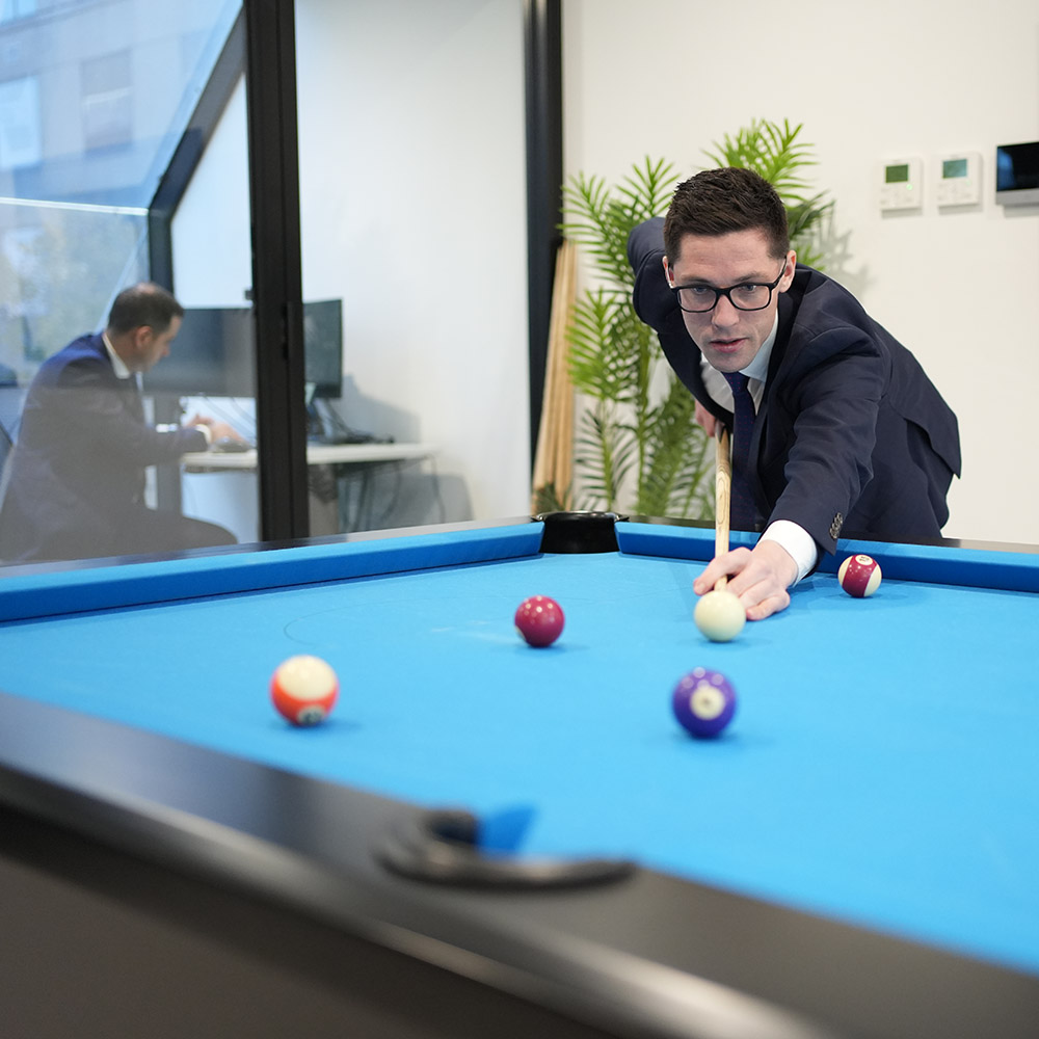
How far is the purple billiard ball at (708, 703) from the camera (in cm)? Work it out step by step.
Edges: (702, 667), (702, 739)
Real size: about 6.1 cm
Apparent size = 739 - 667 = 72 px
Focal length: about 1200 px
Distance from the camera = focal length * real size / apparent size = 1200 * 6.1 / 72 = 101.7 cm
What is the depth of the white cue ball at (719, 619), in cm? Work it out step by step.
Edges: (719, 590), (719, 643)
Real size: about 6.7 cm
Apparent size = 643 - 590 = 53 px
Distance from the camera = focal length * real size / apparent size = 1200 * 6.7 / 53 = 151.7 cm
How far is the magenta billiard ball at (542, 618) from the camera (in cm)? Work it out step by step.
Edges: (539, 595), (539, 648)
Real size: about 6.4 cm
Apparent size = 648 - 595 = 53 px
Distance from the camera = focal length * real size / apparent size = 1200 * 6.4 / 53 = 144.9 cm
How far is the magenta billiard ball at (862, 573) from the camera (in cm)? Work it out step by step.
Edges: (859, 554), (859, 598)
Real size: about 6.8 cm
Apparent size = 598 - 554 = 44 px
Distance from the camera = focal length * real size / apparent size = 1200 * 6.8 / 44 = 185.5 cm
